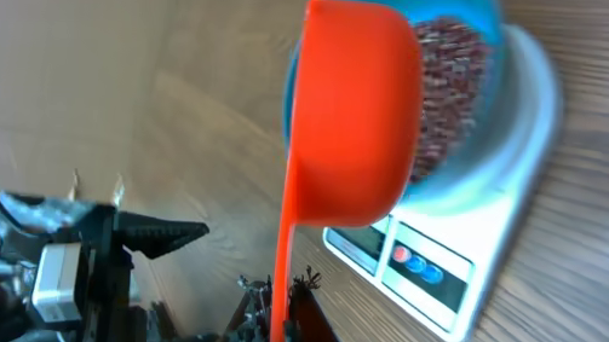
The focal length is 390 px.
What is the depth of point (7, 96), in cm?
80.3
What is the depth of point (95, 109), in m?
0.899
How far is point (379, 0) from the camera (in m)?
0.286
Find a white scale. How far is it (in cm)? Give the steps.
Pixel: (427, 253)
Edge pixels: (386, 294), (560, 99)
Span in the image = √((560 - 386)² + (294 - 99)²) = 261 px
Physical span ≈ 18.3 cm
Distance = focal length × physical span / span in the image = 390 × 18.3 / 261 = 27.3 cm
